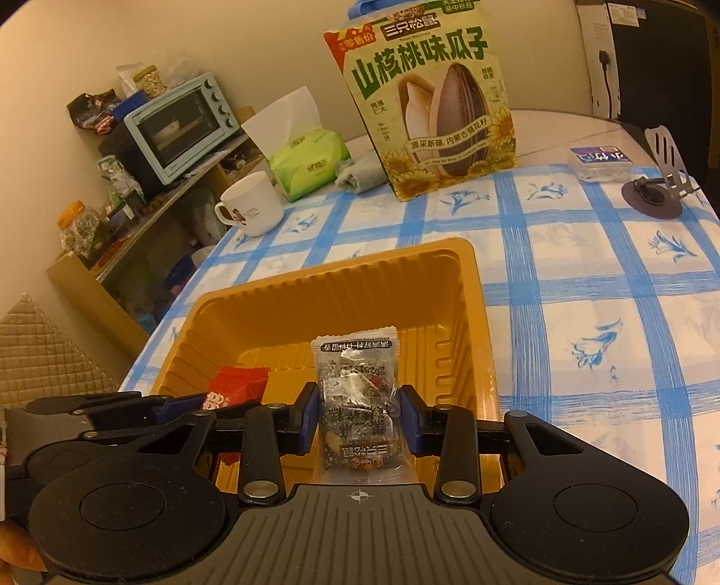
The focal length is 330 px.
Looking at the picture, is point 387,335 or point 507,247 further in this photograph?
point 507,247

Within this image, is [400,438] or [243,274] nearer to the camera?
[400,438]

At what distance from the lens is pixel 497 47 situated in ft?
2.34

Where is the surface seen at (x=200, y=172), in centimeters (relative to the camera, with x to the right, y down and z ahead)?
(-52.4, -46.0, 95.6)

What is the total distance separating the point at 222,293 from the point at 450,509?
31.0 cm

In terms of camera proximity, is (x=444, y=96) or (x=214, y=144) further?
(x=214, y=144)

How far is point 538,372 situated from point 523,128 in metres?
0.49

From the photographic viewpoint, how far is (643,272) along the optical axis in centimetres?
22.8

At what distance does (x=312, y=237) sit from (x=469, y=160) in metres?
0.24

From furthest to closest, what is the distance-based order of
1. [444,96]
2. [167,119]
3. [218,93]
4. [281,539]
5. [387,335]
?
[218,93]
[167,119]
[444,96]
[387,335]
[281,539]

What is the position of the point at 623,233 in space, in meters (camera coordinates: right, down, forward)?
(0.277, -0.081, 0.265)

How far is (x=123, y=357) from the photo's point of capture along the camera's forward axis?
1.00 metres

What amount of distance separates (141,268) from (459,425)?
53.45 inches

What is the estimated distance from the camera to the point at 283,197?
60.1 centimetres

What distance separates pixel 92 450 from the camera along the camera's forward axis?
100 mm

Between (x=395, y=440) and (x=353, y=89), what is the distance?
0.36 m

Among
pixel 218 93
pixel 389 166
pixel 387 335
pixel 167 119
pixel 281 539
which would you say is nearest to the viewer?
pixel 281 539

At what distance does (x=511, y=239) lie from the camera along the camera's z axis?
0.32 m

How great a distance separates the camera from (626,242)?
256 millimetres

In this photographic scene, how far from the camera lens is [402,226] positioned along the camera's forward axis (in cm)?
39.9

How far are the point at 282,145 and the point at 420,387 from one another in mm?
499

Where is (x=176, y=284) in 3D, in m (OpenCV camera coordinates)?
(-0.639, -0.094, 1.051)

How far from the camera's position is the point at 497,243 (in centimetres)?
32.2
